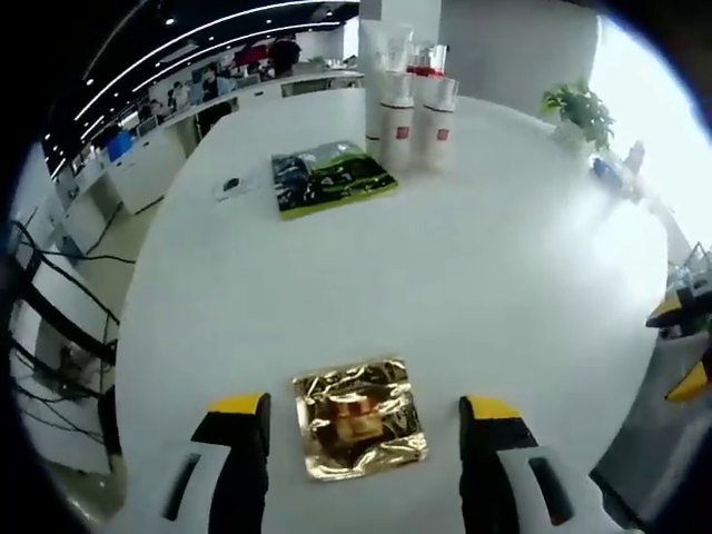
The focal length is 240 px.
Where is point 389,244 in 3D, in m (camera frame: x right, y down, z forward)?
(0.017, -0.035, 0.179)

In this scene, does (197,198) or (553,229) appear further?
(197,198)

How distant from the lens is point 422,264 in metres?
0.169

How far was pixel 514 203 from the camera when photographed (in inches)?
8.90

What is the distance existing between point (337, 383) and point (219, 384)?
7.6 centimetres

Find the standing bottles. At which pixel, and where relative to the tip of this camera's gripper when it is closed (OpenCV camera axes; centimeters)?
(399,122), offset (3.5, -21.6, 6.5)

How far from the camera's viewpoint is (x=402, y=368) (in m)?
0.126

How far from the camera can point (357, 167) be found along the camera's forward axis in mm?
236

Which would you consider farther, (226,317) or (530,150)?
(530,150)

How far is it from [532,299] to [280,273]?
19.4 centimetres

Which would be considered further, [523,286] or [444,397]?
[523,286]

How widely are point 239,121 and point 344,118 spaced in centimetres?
34.2

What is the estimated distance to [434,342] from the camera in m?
0.136

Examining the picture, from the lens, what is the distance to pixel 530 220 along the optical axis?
20.9cm

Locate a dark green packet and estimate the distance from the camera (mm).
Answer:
[328,178], 226 mm

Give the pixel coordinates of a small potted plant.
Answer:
(579, 111)

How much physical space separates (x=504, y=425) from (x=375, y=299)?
0.349ft

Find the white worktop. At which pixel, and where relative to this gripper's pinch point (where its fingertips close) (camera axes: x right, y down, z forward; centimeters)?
(501, 289), offset (10.3, -5.1, 3.3)

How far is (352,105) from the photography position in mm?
467

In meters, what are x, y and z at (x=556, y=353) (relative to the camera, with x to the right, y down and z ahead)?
(0.140, 0.047, 0.128)

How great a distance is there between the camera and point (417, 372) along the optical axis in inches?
4.97
